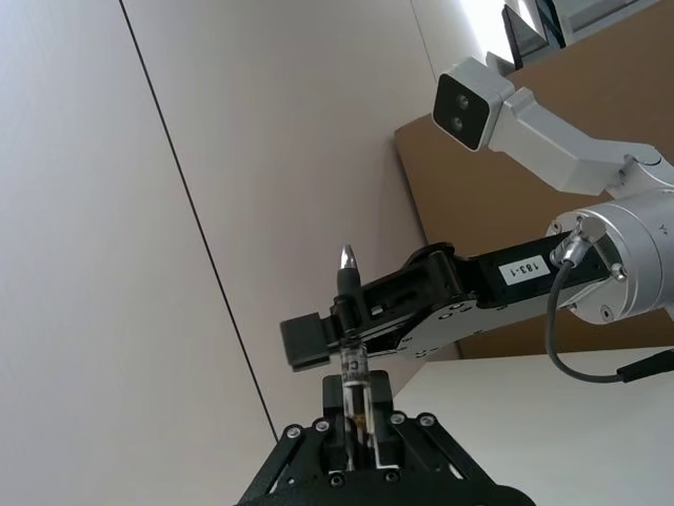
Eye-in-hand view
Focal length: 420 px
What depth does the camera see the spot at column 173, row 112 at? From where the picture was taken, the spot at column 173, row 112 is about 55.1 cm away.
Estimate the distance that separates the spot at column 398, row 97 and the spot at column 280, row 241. In the real scene, the spot at column 398, row 97 and the spot at column 280, row 241 are separated by 65.6 cm, point to point.
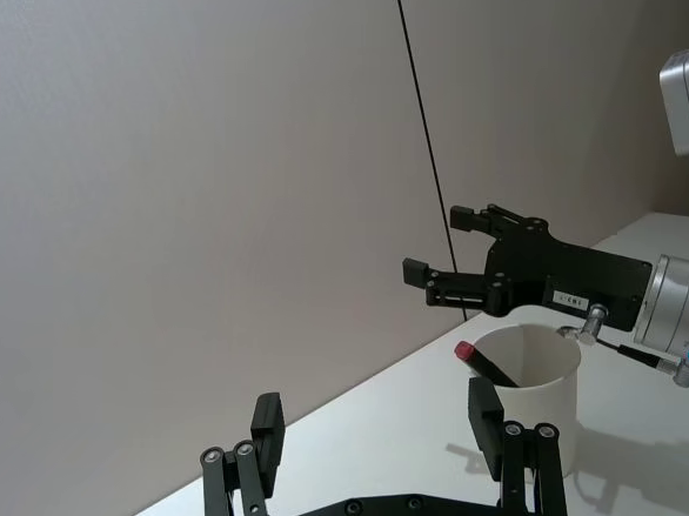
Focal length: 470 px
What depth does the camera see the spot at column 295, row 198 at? From where the picture was taken, the spot at column 295, row 198 is about 50.0 cm away.
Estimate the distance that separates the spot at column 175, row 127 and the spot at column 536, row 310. In the real scene, the spot at column 175, row 127 and the spot at column 536, row 310 are separated by 50.8 cm, point to point.
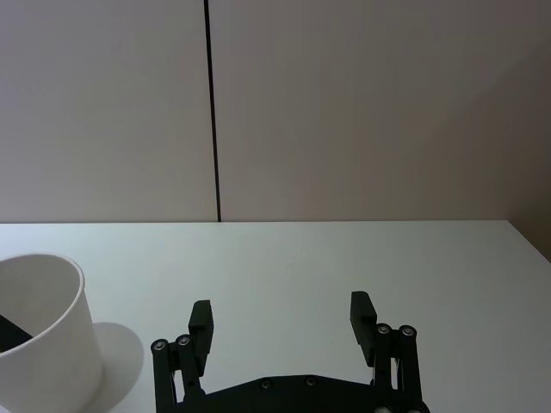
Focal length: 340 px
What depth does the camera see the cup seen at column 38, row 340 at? From where the picture was taken, the cup seen at column 38, row 340 is about 21.9 cm away.
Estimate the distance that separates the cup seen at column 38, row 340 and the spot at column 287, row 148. In the real scene, the cup seen at column 38, row 340 and the spot at column 287, row 148 are separated by 32.4 cm, point to point.
